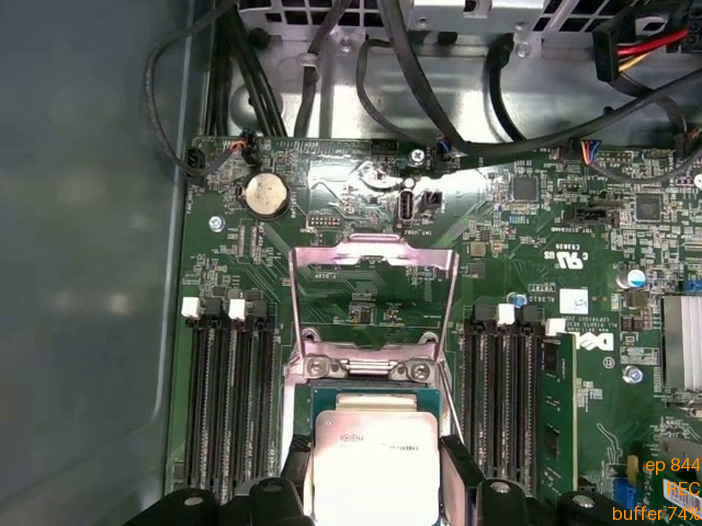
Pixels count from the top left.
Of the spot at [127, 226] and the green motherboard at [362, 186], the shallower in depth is the spot at [127, 226].
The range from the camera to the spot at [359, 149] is 8 inches.
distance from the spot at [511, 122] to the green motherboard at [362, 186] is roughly 3 inches
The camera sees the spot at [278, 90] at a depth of 9 inches.
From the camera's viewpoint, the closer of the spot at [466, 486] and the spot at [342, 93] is the spot at [466, 486].
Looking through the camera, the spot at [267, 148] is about 8 inches away.
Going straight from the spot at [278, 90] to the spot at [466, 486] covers 8 inches.
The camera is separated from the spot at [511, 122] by 8 inches.
